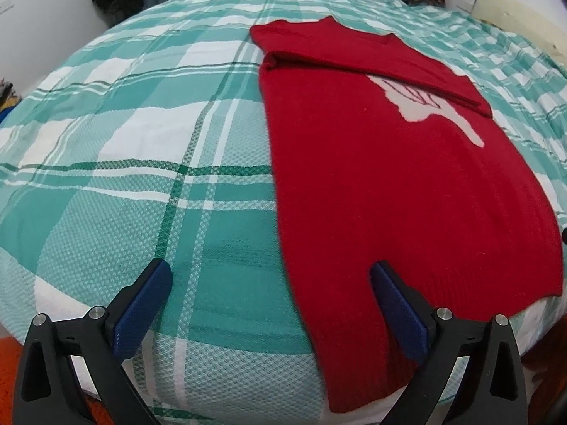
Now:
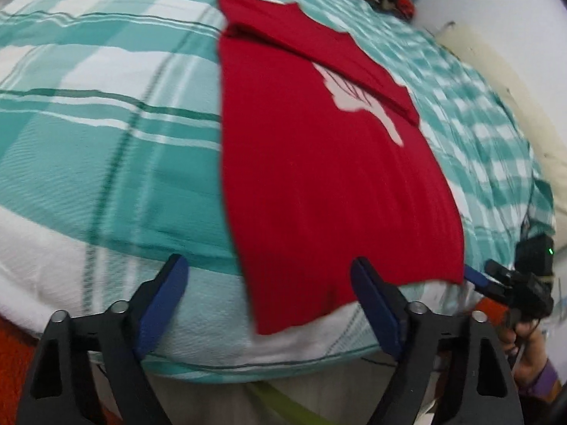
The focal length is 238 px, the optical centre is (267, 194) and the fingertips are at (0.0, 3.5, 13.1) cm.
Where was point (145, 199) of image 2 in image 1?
[196, 279]
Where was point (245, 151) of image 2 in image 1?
[303, 202]
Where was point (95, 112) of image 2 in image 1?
[134, 184]
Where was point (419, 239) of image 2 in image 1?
[516, 256]
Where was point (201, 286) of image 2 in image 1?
[267, 369]
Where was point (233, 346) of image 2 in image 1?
[305, 419]
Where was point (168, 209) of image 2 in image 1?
[222, 287]
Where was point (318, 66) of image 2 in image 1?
[374, 77]
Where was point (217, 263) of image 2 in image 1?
[283, 342]
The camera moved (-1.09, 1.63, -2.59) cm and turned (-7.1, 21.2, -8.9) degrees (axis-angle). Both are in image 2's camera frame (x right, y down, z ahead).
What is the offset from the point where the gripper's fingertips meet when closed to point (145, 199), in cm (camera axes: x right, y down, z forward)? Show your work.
In image 1: (196, 279)
Lens distortion: large, but it mostly cancels out here
With the camera's turn undone = (196, 279) rotated by (7.1, -21.2, 8.9) degrees = (74, 240)
Parallax in x = 74 − 145 = -71 px
Pixels from centre = 74 − 267 = -193 px
Depth = (focal length × move right − pixels from centre × move ahead) / parallax = (238 × (-1.09) − (-193) × (-2.59)) / (-71) = (-259.42 − 499.87) / (-71) = -759.29 / (-71) = 10.7 cm
Right of the camera ≈ -6.1 cm
Down from the camera ≈ 0.2 cm
From the fingertips = (right, down, depth) − fingertips = (-6.1, 0.2, 10.7) − (0.0, 3.5, 13.1) = (-6.1, -3.3, -2.4) cm
If I closed now, would that point be between the fingertips? no
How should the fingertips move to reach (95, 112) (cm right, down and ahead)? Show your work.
In image 1: (134, 184)
Lens distortion: too large to triangulate
Depth ≈ 11.9 cm
Right of the camera ≈ -11.2 cm
Down from the camera ≈ -5.3 cm
From the fingertips = (right, down, depth) − fingertips = (-11.2, -5.3, 11.9) − (0.0, 3.5, 13.1) = (-11.2, -8.8, -1.2) cm
If I closed now, would that point be between the fingertips? no
